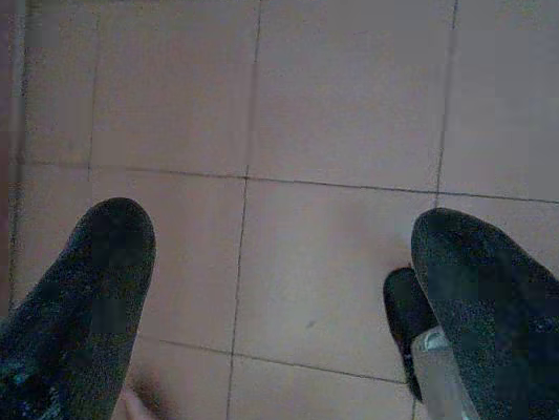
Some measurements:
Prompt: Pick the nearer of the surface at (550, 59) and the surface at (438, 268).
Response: the surface at (438, 268)

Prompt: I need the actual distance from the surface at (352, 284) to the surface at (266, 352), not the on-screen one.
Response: 7.2 inches

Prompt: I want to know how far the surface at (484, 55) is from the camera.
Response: 24.4 inches

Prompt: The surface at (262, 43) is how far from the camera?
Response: 27.0 inches

